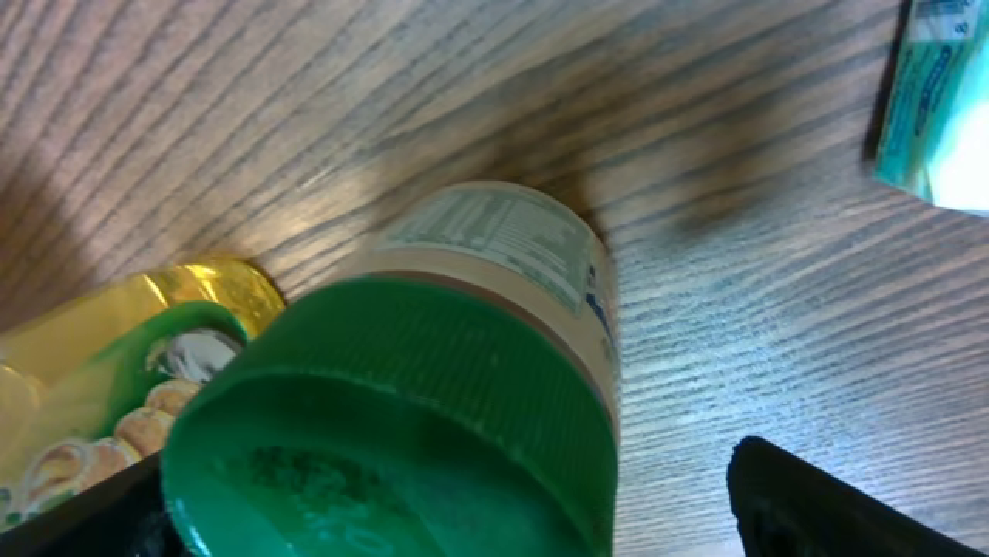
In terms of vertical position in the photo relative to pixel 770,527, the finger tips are further up.
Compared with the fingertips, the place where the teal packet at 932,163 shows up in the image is higher.
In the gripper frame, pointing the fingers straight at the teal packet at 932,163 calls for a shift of 77 millimeters right and 53 millimeters up.
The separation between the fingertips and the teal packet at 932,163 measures 95 millimeters.
